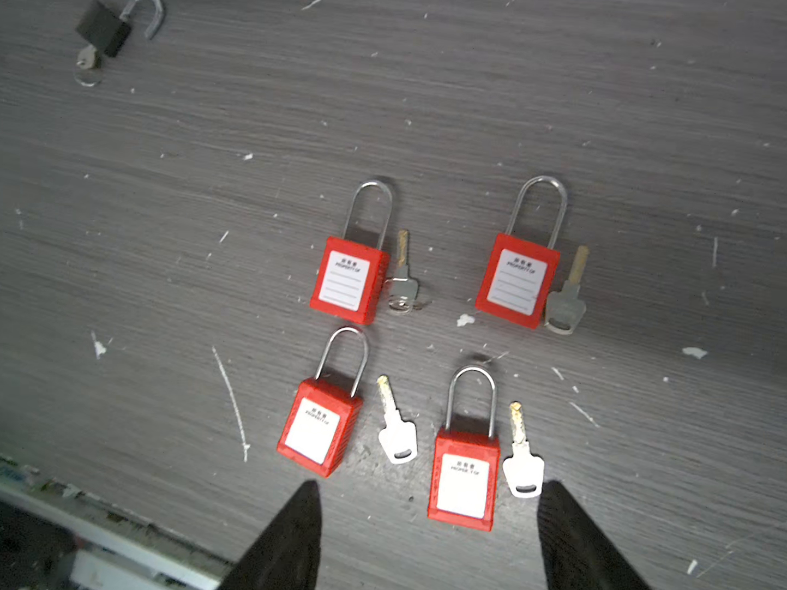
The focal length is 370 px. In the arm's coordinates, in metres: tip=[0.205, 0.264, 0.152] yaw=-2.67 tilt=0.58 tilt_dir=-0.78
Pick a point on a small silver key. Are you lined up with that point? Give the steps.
Small silver key: at (563, 311)
Going straight down, the gripper lands at: (474, 390)
Offset right in the image ≈ 0.056 m
Offset up in the image ≈ 0.047 m
Image right, in the arm's axes = (cos(yaw), sin(yaw)) = (cos(-2.67), sin(-2.67)) = (-0.891, -0.454)
Image up, in the arm's axes = (-sin(yaw), cos(yaw)) = (0.454, -0.891)
Move = offset right * image right + offset up * image up = 0.056 * (-0.891, -0.454) + 0.047 * (0.454, -0.891) = (-0.029, -0.067) m
New position = tip + move = (0.205, 0.264) + (-0.029, -0.067) = (0.176, 0.197) m
Length of the move = sqrt((-0.029)^2 + (-0.067)^2) = 0.073 m
Lined up (within 0.02 m)? 0.073 >= 0.02, so no
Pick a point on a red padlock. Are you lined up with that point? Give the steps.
Red padlock: at (523, 264)
Going straight down, the gripper lands at: (474, 390)
Offset right in the image ≈ 0.031 m
Offset up in the image ≈ 0.073 m
Image right, in the arm's axes = (cos(yaw), sin(yaw)) = (cos(-2.67), sin(-2.67)) = (-0.891, -0.454)
Image up, in the arm's axes = (-sin(yaw), cos(yaw)) = (0.454, -0.891)
Move = offset right * image right + offset up * image up = 0.031 * (-0.891, -0.454) + 0.073 * (0.454, -0.891) = (0.006, -0.079) m
New position = tip + move = (0.205, 0.264) + (0.006, -0.079) = (0.211, 0.185) m
Length of the move = sqrt(0.006^2 + (-0.079)^2) = 0.079 m
Lined up (within 0.02 m)? 0.079 >= 0.02, so no
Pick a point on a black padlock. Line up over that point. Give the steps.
Black padlock: at (102, 28)
Going straight down, the gripper lands at: (474, 390)
Offset right in the image ≈ -0.281 m
Offset up in the image ≈ 0.255 m
Image right, in the arm's axes = (cos(yaw), sin(yaw)) = (cos(-2.67), sin(-2.67)) = (-0.891, -0.454)
Image up, in the arm's axes = (-sin(yaw), cos(yaw)) = (0.454, -0.891)
Move = offset right * image right + offset up * image up = -0.281 * (-0.891, -0.454) + 0.255 * (0.454, -0.891) = (0.366, -0.100) m
New position = tip + move = (0.205, 0.264) + (0.366, -0.100) = (0.571, 0.164) m
Length of the move = sqrt(0.366^2 + (-0.100)^2) = 0.379 m
Lined up before moving (within 0.02 m)? 0.379 >= 0.02, so no
